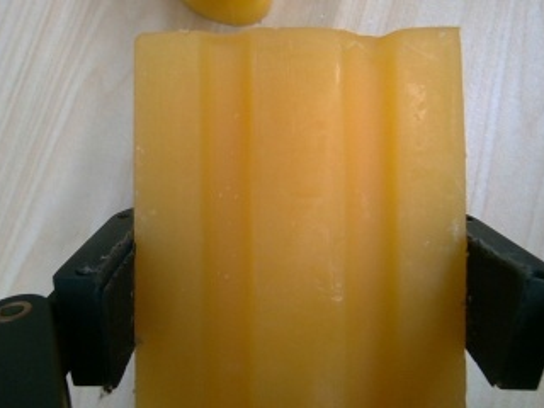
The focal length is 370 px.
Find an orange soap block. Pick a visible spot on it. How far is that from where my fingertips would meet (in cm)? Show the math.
Where the fingertips would meet: at (288, 228), depth: about 11.4 cm
Orange soap block: at (296, 221), depth: about 7.3 cm
Ahead = object depth - fingertip depth = 7.3 - 11.4 = -4.1 cm
Right of the fingertips: about -0.2 cm
Down from the fingertips: about -0.4 cm
Straight-line distance = sqrt(ahead^2 + right^2 + down^2) = sqrt((-4.1)^2 + (-0.2)^2 + (-0.4)^2) = 4.1 cm
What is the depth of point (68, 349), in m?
0.067
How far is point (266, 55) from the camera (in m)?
0.073
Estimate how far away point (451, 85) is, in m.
0.075
